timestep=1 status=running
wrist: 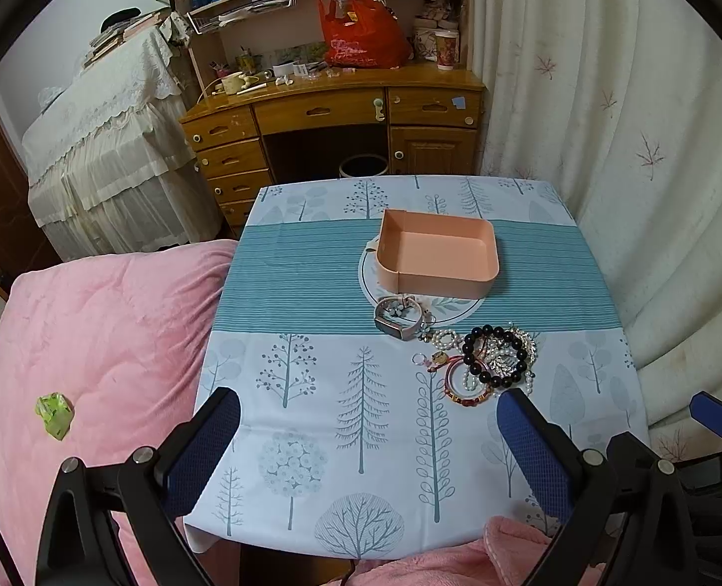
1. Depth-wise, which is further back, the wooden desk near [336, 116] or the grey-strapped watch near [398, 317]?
the wooden desk
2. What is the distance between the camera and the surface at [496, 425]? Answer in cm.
32.2 centimeters
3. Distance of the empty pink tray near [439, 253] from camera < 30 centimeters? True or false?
false
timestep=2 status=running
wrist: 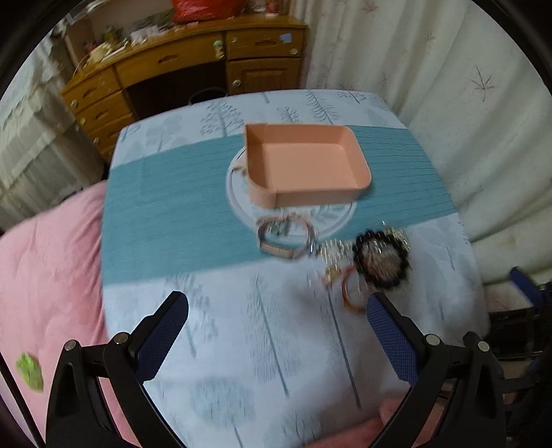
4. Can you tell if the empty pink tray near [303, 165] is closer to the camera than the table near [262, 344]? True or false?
false
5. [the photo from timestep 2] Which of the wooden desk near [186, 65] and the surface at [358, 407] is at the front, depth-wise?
the surface at [358, 407]
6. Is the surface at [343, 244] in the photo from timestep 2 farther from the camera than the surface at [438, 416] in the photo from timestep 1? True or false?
false
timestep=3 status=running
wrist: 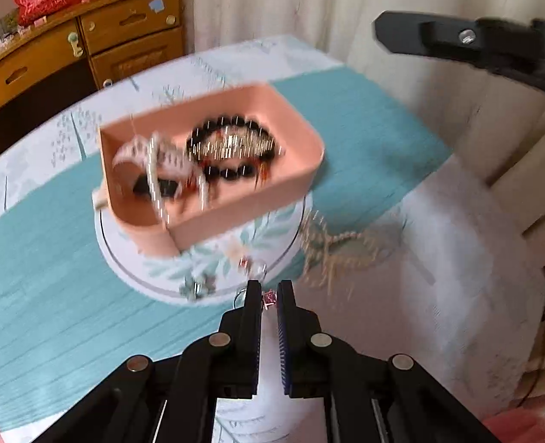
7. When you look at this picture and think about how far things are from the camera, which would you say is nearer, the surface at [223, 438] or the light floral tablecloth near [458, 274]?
the surface at [223, 438]
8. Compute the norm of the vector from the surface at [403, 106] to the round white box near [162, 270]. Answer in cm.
39.9 centimeters
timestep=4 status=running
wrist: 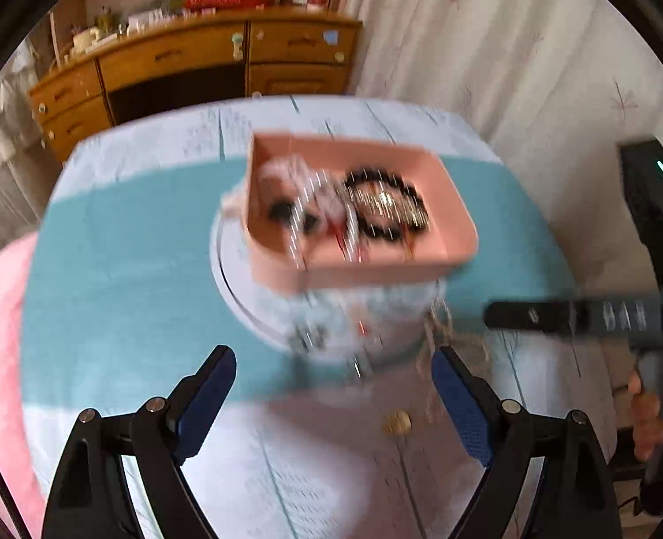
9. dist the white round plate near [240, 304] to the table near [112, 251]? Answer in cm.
13.3 centimeters
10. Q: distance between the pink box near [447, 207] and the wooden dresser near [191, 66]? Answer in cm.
84.6 centimeters
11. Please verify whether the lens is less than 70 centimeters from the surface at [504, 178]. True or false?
true
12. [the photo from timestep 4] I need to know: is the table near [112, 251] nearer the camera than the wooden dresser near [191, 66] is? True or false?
true
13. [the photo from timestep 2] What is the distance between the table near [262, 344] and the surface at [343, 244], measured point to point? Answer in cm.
17.2 centimeters
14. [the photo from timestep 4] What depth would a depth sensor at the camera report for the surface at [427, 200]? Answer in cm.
26.0 centimeters
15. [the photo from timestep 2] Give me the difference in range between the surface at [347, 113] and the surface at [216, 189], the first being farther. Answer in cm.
8.9 centimeters
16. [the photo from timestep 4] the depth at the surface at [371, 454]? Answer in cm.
14.8 centimeters
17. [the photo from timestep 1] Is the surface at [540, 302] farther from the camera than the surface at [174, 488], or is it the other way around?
the surface at [540, 302]
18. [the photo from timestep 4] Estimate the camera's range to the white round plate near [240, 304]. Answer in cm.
18.3 centimeters
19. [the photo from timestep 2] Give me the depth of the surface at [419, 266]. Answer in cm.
27.9 centimeters
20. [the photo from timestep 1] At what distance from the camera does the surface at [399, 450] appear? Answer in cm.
32.1 centimeters
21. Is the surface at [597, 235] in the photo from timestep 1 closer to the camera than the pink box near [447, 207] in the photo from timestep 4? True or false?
false
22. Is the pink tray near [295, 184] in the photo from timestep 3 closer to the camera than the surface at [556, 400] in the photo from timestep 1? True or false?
true
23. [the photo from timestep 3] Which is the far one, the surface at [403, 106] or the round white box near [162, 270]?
the surface at [403, 106]
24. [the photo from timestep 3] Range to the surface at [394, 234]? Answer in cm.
23.4 centimeters
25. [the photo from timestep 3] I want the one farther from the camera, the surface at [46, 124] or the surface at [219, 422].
the surface at [46, 124]
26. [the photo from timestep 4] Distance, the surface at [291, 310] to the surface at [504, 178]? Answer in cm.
37.3 centimeters
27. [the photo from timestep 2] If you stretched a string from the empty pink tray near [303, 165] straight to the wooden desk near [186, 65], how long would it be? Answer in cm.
79.7 centimeters
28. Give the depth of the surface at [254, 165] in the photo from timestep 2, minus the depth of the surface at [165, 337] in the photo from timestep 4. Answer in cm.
15.3 centimeters
